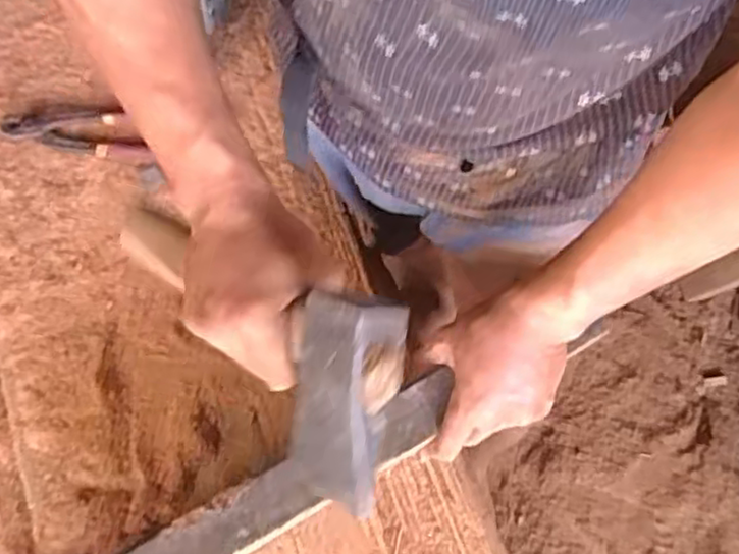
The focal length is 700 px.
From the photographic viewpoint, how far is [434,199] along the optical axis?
0.58 m

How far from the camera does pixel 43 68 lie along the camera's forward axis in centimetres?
77.1

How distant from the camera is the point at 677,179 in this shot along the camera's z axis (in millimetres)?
404

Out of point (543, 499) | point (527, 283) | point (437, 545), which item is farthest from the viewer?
point (543, 499)

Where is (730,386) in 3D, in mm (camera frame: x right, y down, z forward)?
(689, 208, 1304)

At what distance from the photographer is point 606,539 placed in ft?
4.06

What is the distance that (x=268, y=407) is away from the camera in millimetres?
664

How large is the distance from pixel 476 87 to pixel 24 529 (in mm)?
552

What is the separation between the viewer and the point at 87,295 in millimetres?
694

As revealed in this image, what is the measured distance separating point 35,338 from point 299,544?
0.31 metres

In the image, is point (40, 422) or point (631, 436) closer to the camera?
point (40, 422)

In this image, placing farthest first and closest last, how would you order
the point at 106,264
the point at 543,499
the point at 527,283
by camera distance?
the point at 543,499, the point at 106,264, the point at 527,283

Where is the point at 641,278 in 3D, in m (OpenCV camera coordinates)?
(0.177, 0.001, 0.446)

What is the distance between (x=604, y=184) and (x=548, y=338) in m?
0.14

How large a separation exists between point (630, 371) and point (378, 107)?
1.03 m

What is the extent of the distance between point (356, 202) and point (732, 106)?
41.6 centimetres

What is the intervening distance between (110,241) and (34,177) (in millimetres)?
107

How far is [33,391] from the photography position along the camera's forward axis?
66.4 cm

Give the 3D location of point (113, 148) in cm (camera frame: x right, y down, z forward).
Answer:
(-25.6, -13.1, 72.1)

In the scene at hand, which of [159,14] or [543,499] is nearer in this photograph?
[159,14]

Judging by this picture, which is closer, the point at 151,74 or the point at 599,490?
the point at 151,74

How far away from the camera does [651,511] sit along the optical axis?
1244mm

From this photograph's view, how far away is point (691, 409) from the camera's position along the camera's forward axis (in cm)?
128.6
